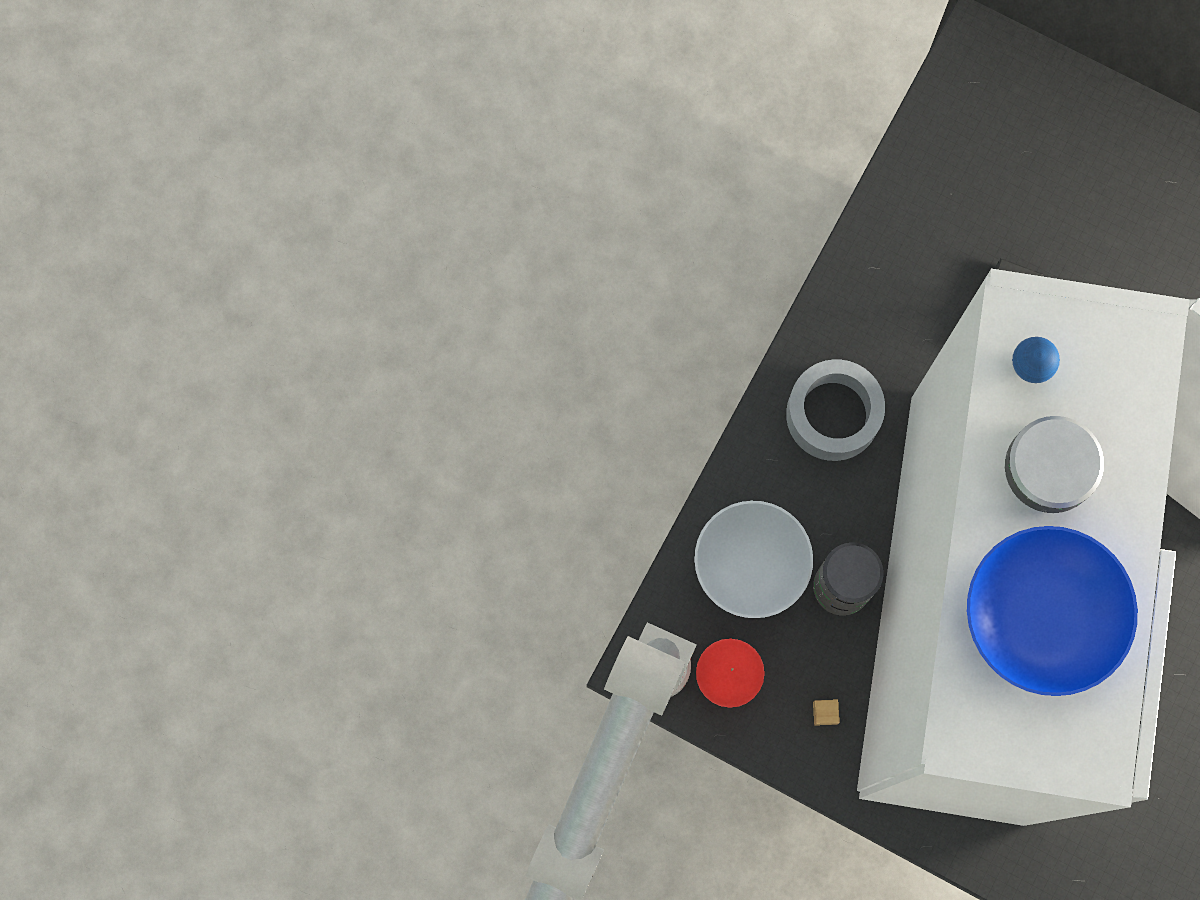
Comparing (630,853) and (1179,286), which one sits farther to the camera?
(630,853)

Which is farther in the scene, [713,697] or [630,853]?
[630,853]

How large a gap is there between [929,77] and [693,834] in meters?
1.26

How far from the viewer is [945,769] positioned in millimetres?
2015

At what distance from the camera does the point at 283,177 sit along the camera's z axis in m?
3.58

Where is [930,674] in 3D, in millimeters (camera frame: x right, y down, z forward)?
(300, 204, 2050)

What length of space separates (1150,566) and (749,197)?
162.7 centimetres

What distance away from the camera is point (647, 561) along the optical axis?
346.1 cm

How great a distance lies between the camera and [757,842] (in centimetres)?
337.8

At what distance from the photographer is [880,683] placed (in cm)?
245.8

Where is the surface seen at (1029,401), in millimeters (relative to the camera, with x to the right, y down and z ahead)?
(396, -45, 2081)

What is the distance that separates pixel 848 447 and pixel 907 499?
10.8 centimetres

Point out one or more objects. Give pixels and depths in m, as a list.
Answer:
- bowl (753, 559): 2.573 m

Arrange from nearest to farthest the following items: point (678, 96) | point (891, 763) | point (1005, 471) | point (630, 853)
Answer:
point (1005, 471) < point (891, 763) < point (630, 853) < point (678, 96)

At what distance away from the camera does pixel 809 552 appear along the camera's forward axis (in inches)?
99.51

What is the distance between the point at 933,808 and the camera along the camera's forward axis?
247.8 cm

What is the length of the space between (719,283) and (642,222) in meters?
0.16

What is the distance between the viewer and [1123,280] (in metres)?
2.64
